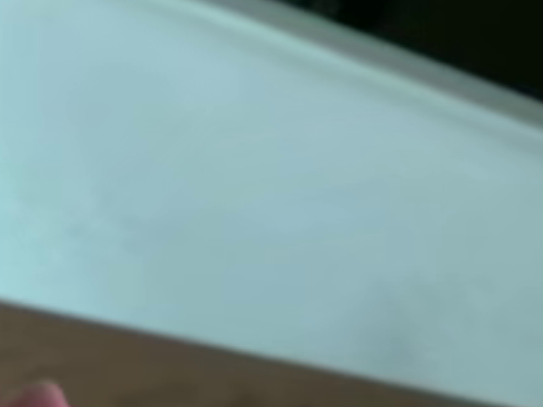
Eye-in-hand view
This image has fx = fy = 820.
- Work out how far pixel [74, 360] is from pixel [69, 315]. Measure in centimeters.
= 6.1
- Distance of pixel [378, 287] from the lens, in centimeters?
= 95.1
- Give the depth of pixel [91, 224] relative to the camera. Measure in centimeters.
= 78.1
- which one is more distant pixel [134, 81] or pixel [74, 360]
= pixel [74, 360]
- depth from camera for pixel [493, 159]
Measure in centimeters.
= 87.3
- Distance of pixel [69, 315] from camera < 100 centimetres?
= yes
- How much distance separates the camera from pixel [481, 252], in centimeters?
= 95.7
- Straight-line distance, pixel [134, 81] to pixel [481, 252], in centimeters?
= 45.3
